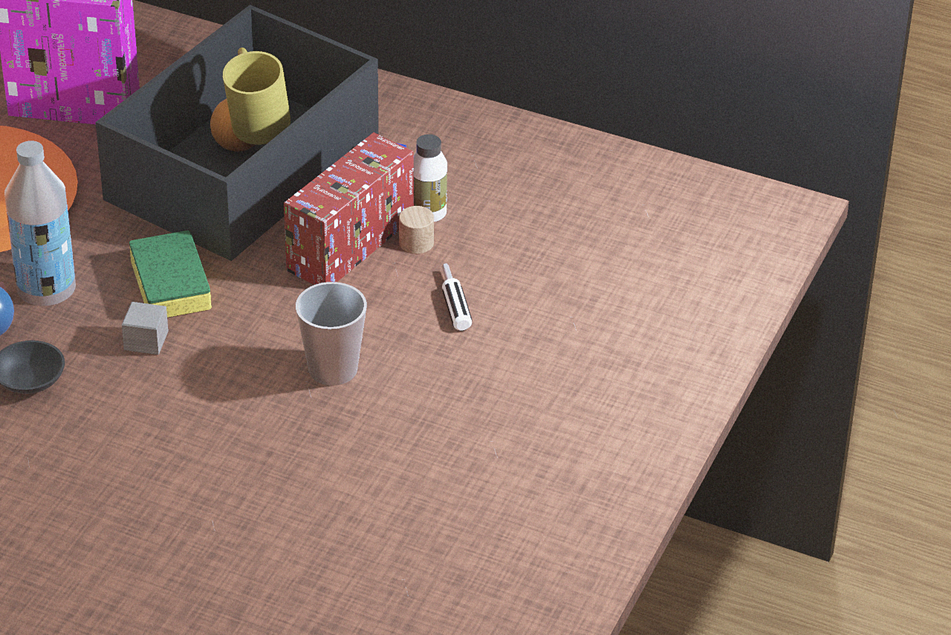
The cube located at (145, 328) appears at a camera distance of 3.11 m.
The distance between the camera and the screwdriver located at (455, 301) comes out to 3.17 m.
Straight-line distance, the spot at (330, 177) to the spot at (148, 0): 0.75 m.
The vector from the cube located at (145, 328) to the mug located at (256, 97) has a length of 0.34 m.
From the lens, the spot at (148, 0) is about 3.84 m away.
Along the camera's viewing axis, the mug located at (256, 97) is 3.26 m out.
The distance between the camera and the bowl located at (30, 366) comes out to 3.11 m.
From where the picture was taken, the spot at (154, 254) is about 3.21 m away.
